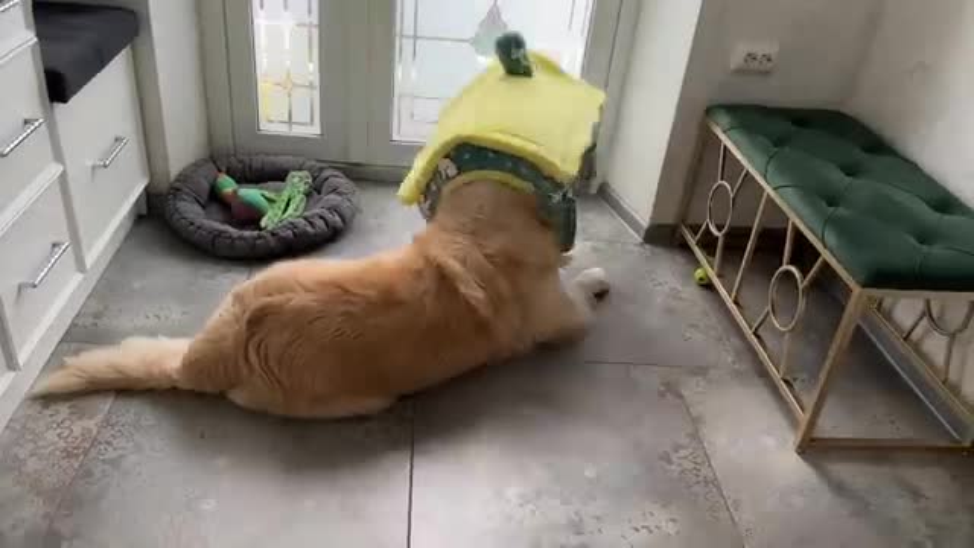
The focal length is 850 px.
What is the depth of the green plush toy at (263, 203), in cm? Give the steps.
Edges: (214, 190), (311, 187)
Physical size ≈ 27.1 cm
Apparent size = √((311 - 214)² + (190 - 187)²) = 97 px
Depth = focal length × physical size / apparent size = 850 × 27.1 / 97 = 237.5 cm
